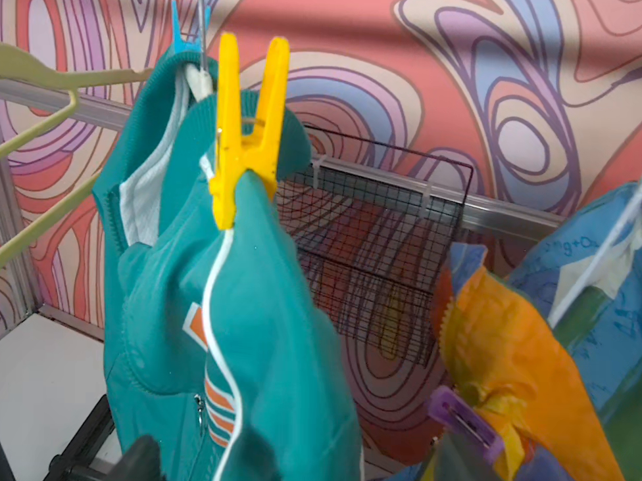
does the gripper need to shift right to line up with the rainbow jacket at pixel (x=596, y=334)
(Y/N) Y
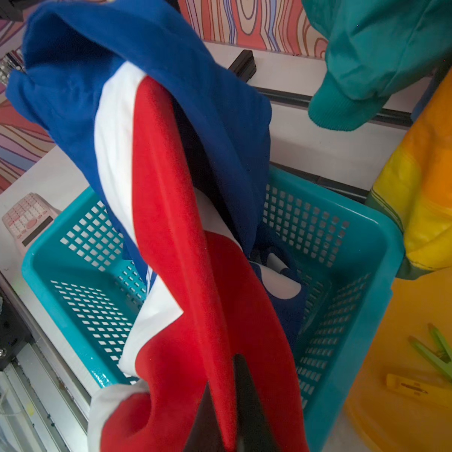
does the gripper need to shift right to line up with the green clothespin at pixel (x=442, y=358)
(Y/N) Y
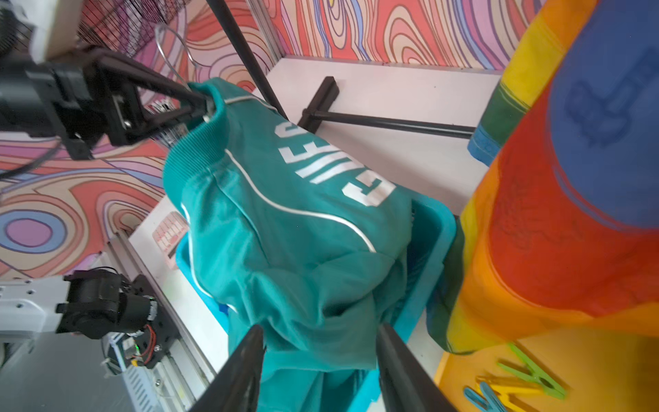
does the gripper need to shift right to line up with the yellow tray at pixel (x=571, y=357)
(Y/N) Y
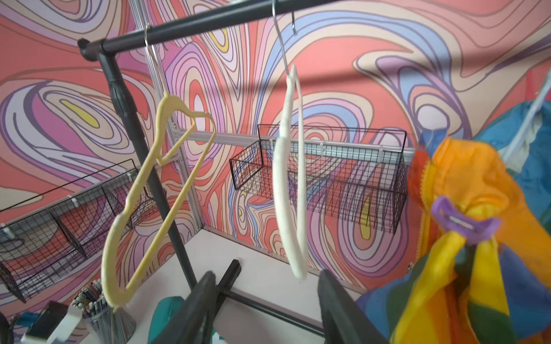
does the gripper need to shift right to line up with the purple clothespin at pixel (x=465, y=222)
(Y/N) Y
